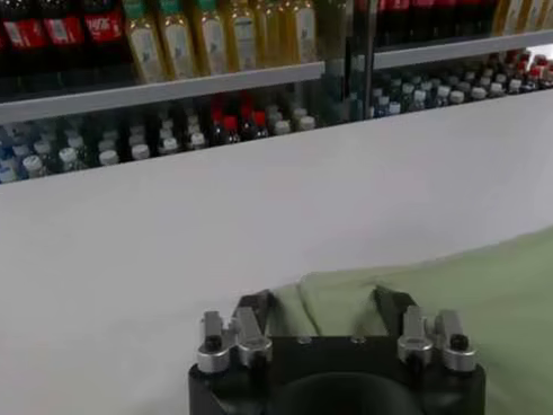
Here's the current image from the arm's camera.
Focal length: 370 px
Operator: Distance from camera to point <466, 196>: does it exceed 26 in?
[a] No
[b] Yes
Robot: a
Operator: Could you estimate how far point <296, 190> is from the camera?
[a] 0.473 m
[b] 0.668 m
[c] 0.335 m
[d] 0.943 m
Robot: c
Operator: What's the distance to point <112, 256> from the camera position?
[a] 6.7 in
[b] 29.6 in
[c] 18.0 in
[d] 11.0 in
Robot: d
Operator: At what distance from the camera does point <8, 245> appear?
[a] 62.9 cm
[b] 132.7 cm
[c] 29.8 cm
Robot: c
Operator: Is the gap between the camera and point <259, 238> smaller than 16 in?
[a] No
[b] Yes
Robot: b
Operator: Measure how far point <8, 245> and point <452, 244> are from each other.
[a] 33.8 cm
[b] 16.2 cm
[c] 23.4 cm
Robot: a
